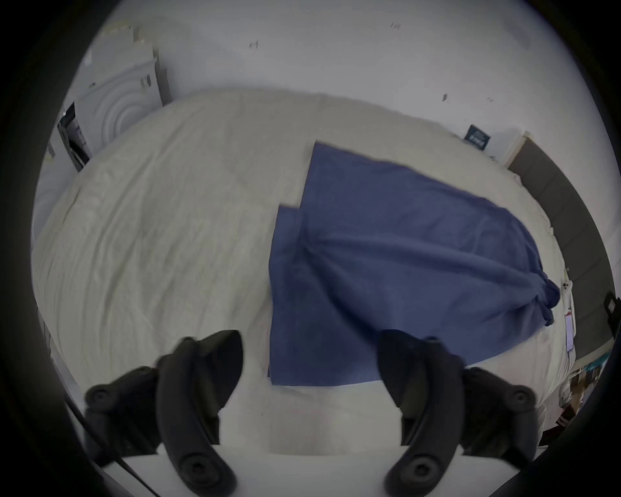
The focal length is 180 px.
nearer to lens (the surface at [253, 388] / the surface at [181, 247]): surface at [253, 388]
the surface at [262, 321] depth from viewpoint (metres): 0.147
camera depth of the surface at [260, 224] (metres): 0.199
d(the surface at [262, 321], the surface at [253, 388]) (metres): 0.059
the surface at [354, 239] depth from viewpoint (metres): 0.199
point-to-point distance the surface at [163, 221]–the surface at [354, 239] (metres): 0.244
